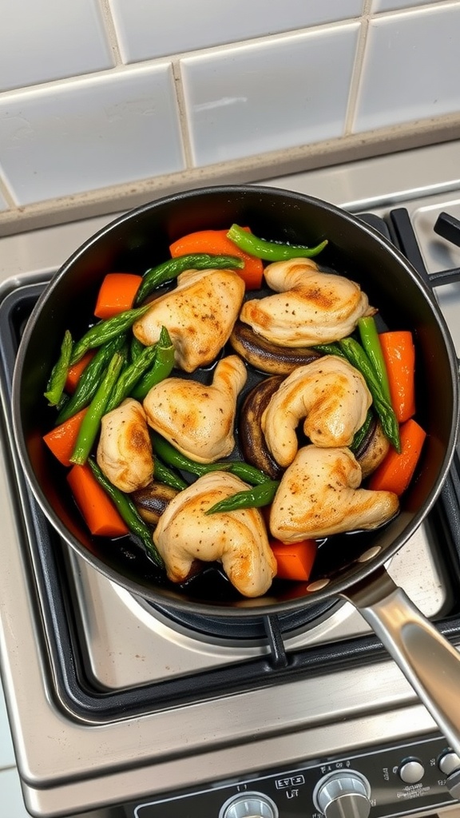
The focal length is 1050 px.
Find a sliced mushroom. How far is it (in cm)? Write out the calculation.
Pixel: (255, 427)
Endpoints: (258, 468), (261, 380)
Size in the image = sqrt((261 - 258)^2 + (468 - 380)^2) = 88 px
True size ≈ 5.6 cm
Distance = focal length * true size / size in the image = 1050 * 5.6 / 88 = 66.8 cm
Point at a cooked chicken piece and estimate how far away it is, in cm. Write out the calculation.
Pixel: (305, 306)
Endpoints: (241, 309), (367, 303)
Size in the image = sqrt((367 - 241)^2 + (309 - 303)^2) = 126 px
True size ≈ 8.1 cm
Distance = focal length * true size / size in the image = 1050 * 8.1 / 126 = 67.5 cm
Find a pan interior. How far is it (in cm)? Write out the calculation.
Pixel: (147, 252)
Endpoints: (13, 393), (452, 360)
Size in the image = sqrt((452 - 13)^2 + (393 - 360)^2) = 440 px
True size ≈ 27.9 cm
Distance = focal length * true size / size in the image = 1050 * 27.9 / 440 = 66.6 cm
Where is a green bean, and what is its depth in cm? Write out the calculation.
Pixel: (205, 467)
Endpoints: (154, 449), (268, 480)
Size in the image = sqrt((268 - 154)^2 + (480 - 449)^2) = 118 px
True size ≈ 7.6 cm
Distance = focal length * true size / size in the image = 1050 * 7.6 / 118 = 67.6 cm
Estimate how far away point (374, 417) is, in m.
0.680
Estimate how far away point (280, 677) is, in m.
0.639
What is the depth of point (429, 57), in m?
0.697
